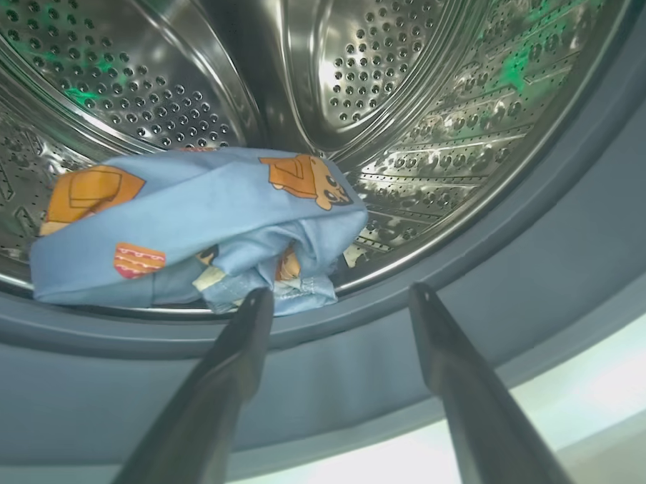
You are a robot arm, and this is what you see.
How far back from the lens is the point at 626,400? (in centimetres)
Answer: 15.7 centimetres
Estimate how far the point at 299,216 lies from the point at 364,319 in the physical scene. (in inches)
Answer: 2.5 inches
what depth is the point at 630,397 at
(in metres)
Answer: 0.155 metres
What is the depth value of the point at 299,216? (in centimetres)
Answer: 16.9 centimetres
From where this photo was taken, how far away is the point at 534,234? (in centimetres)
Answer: 14.0 centimetres
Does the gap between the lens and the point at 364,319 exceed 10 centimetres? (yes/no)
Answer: yes
